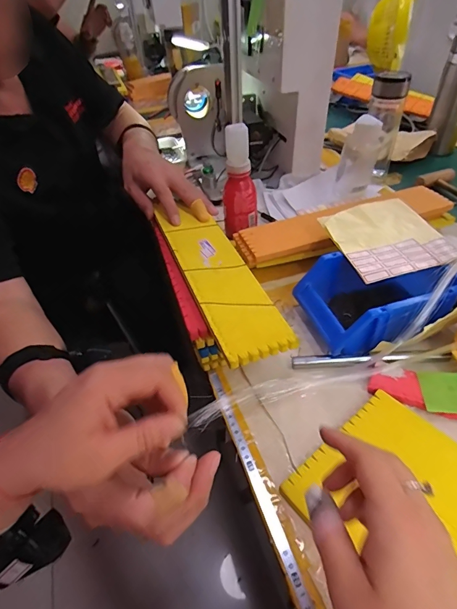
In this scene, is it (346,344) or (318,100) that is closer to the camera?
(346,344)

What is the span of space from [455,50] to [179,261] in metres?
0.734

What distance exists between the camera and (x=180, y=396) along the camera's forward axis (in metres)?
0.264

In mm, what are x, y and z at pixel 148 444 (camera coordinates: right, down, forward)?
(-54, 94, 249)

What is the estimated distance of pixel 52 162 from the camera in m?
0.781

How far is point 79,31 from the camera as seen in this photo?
5.037ft

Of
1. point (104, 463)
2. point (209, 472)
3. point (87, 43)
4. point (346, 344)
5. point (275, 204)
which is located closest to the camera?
point (104, 463)

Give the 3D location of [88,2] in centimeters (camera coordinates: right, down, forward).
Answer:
(-54.2, -116.9, 144.1)

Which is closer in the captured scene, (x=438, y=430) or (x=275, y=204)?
(x=438, y=430)

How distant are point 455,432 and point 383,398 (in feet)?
0.247

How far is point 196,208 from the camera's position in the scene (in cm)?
56.7

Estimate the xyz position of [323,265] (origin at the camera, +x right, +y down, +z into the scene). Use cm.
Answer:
(12.7, -5.2, 49.7)

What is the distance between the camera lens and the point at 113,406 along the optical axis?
0.797 ft

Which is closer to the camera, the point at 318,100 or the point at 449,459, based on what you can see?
the point at 449,459

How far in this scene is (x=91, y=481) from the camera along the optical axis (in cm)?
23.8

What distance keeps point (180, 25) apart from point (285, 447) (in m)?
1.713

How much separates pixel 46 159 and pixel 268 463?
28.77 inches

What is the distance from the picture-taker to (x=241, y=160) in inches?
23.34

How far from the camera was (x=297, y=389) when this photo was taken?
1.418 ft

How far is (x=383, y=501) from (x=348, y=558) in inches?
1.38

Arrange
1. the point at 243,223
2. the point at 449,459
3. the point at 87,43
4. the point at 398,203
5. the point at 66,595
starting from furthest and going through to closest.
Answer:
the point at 87,43, the point at 66,595, the point at 243,223, the point at 398,203, the point at 449,459

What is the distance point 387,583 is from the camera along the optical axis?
0.586ft

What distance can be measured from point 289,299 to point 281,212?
235 mm
